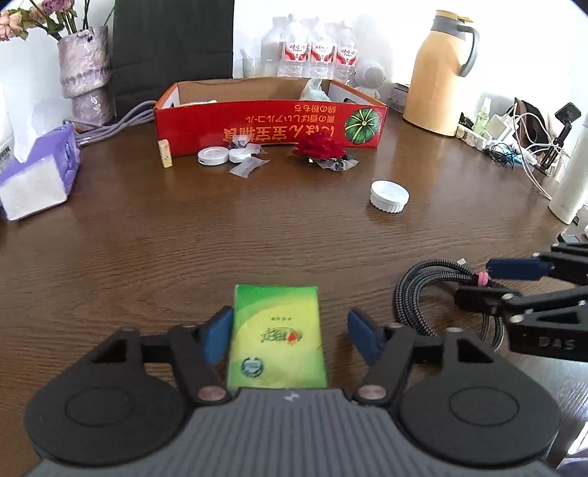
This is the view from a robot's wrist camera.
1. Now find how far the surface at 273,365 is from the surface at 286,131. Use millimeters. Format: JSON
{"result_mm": 309}
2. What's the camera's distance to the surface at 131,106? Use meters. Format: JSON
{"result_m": 0.438}
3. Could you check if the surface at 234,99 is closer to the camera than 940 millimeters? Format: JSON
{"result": true}
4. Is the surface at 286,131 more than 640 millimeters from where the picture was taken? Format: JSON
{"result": false}
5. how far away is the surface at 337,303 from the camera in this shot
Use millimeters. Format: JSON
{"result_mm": 181}
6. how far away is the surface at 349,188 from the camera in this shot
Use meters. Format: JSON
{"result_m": 0.294}
